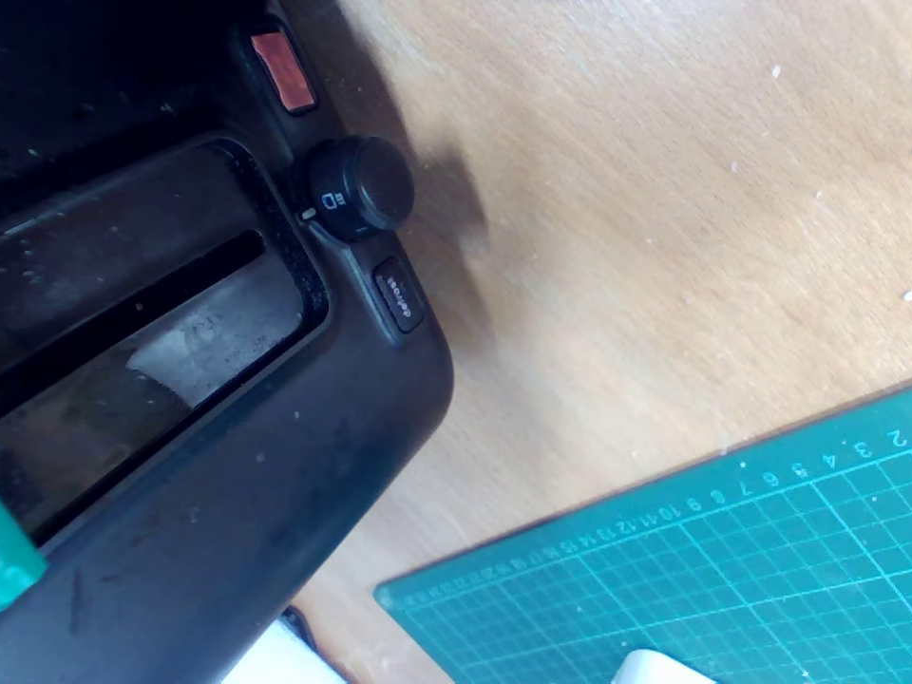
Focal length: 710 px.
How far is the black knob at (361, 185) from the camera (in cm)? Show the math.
Real size ≈ 3.8 cm
Edge pixels: (313, 197), (411, 174)
Apparent size = √((411 − 313)² + (197 − 174)²) = 101 px
Distance from the camera = focal length × real size / apparent size = 710 × 3.8 / 101 = 26.7 cm
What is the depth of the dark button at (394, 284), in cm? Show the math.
Real size ≈ 2.9 cm
Edge pixels: (383, 262), (415, 326)
Apparent size = √((415 − 383)² + (326 − 262)²) = 72 px
Distance from the camera = focal length × real size / apparent size = 710 × 2.9 / 72 = 28.6 cm
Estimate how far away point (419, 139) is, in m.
0.310
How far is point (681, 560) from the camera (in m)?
0.376
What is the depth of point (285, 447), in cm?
23.8
